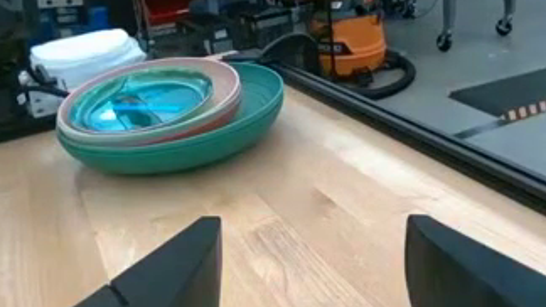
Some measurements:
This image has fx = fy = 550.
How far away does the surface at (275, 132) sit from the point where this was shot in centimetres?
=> 60.9
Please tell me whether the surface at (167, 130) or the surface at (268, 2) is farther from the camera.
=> surface at (268, 2)
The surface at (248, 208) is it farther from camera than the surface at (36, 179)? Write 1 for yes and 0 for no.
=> 0
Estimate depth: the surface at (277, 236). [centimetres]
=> 41.7
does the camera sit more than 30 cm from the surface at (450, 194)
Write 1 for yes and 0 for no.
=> 1
